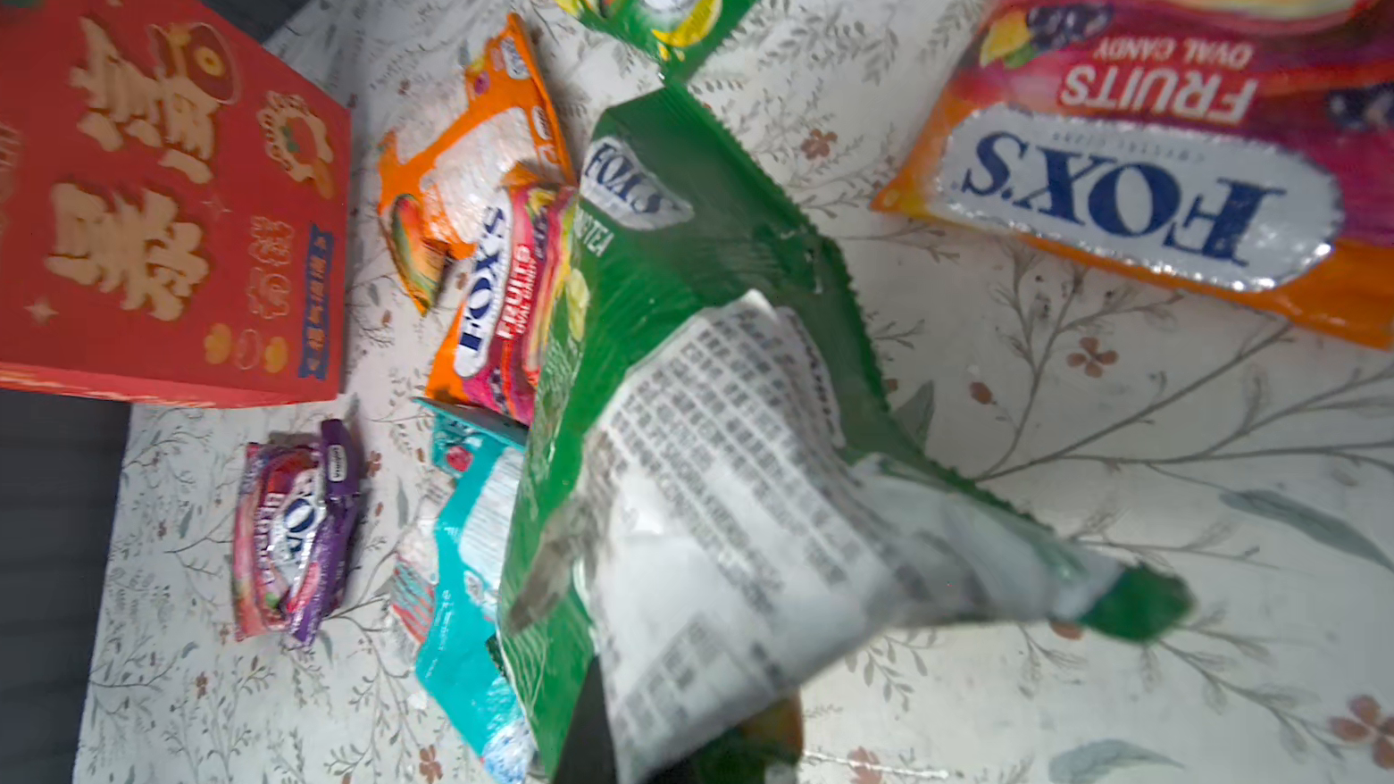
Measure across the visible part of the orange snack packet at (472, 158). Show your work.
Physical size: about 12.9 cm
Endpoints: (388, 237), (546, 91)
Size in pixels = sqrt((546 - 388)^2 + (237 - 91)^2) = 215 px
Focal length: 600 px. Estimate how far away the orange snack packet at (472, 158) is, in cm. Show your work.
Depth = focal length * physical size / size in pixels = 600 * 12.9 / 215 = 36.0 cm
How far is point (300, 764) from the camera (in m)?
0.389
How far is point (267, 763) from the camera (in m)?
0.409
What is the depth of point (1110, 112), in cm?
18.0
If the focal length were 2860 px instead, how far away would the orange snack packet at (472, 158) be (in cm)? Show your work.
Depth = focal length * physical size / size in pixels = 2860 * 12.9 / 215 = 171.6 cm
